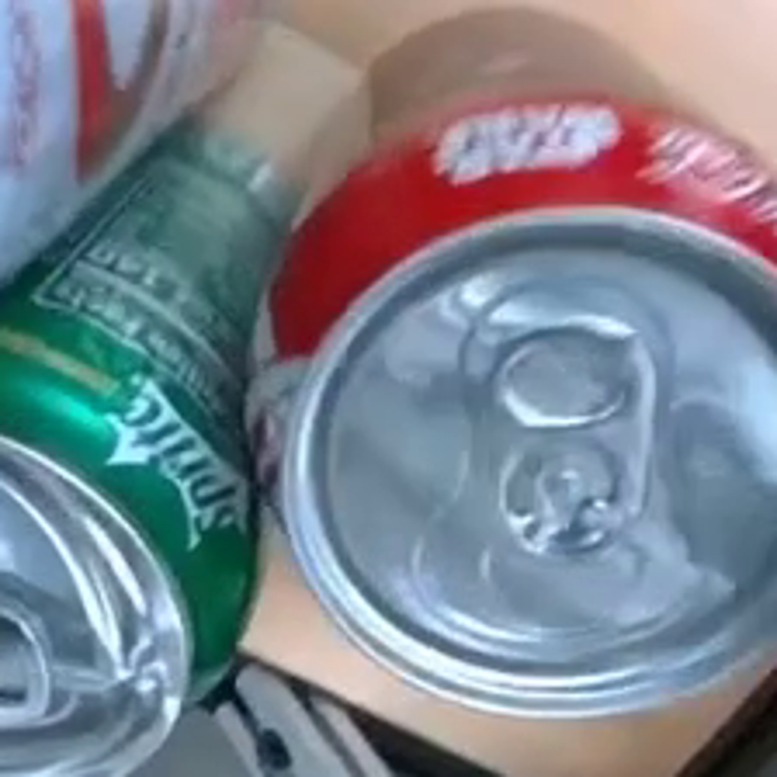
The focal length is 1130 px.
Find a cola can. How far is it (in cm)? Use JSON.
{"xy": [556, 414], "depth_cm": 10.9}
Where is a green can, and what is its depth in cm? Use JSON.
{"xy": [32, 476], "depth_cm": 11.5}
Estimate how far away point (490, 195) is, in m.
0.103
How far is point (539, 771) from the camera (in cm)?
28.3
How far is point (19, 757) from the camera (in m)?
0.127
